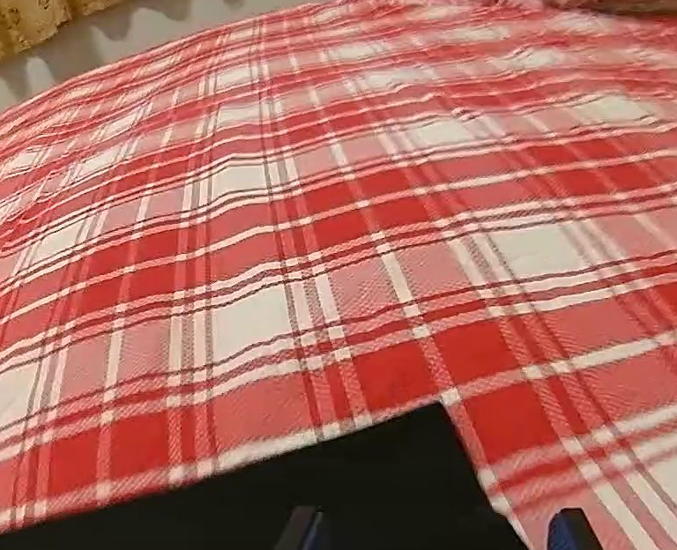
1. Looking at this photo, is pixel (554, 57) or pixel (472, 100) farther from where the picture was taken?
pixel (554, 57)
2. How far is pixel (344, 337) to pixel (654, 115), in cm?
41.3cm
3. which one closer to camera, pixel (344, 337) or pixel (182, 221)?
pixel (344, 337)
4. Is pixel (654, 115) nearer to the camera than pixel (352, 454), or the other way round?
pixel (352, 454)
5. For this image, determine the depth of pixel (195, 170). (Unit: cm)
50.3cm
